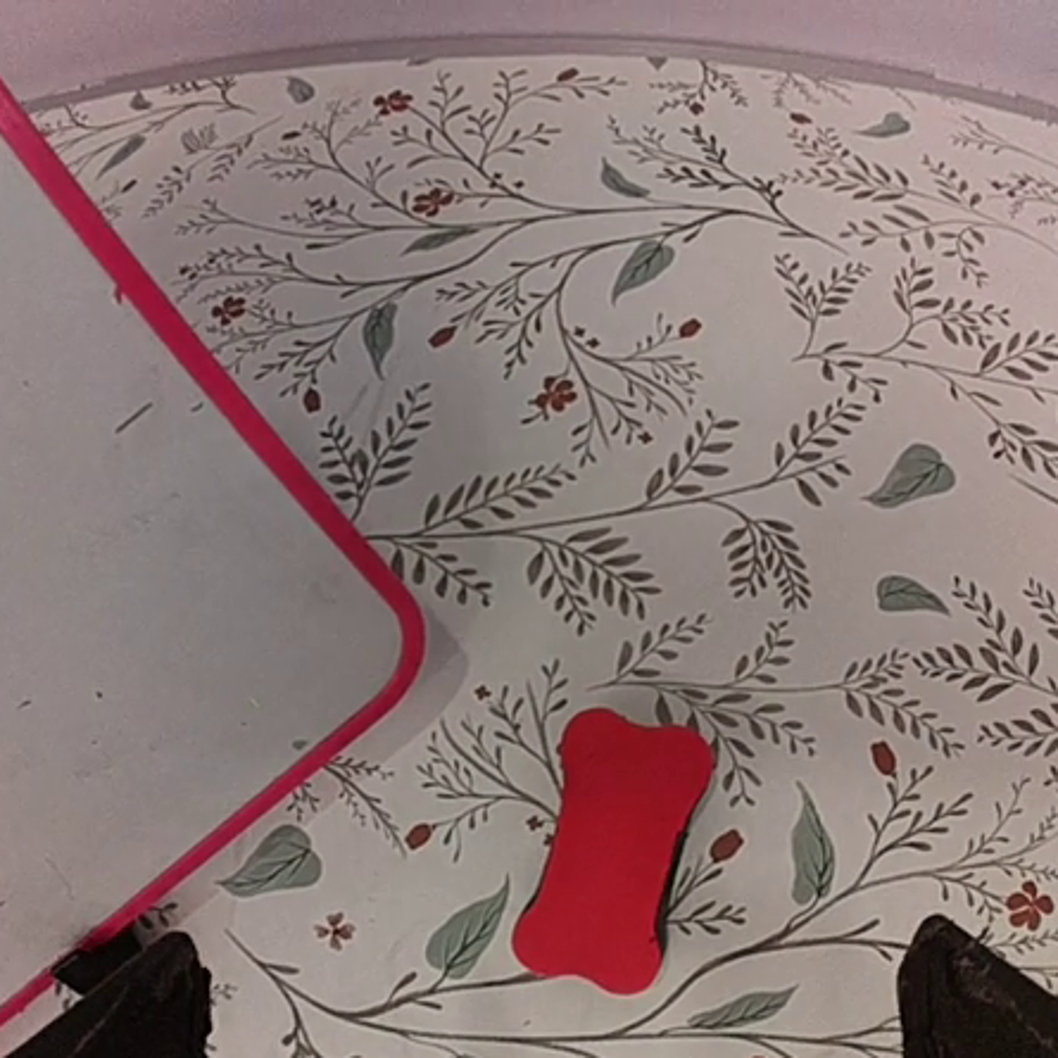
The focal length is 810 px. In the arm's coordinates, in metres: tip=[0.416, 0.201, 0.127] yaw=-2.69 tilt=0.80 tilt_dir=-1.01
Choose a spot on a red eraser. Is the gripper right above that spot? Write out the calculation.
Red eraser: at (612, 845)
Where the gripper would land: (601, 920)
Gap right in the image ≈ 0.002 m
Gap up in the image ≈ 0.019 m
Image right, in the arm's axes = (cos(yaw), sin(yaw)) = (cos(-2.69), sin(-2.69)) = (-0.900, -0.436)
Image up, in the arm's axes = (-sin(yaw), cos(yaw)) = (0.436, -0.900)
Move = gap right × image right + gap up × image up = 0.002 × (-0.900, -0.436) + 0.019 × (0.436, -0.900) = (0.006, -0.018) m
Goal = tip + move = (0.416, 0.201) + (0.006, -0.018) = (0.422, 0.183) m
Length of the move = √(0.006² + (-0.018)²) = 0.019 m
Lined up (within 0.02 m)? 0.019 < 0.02, so yes
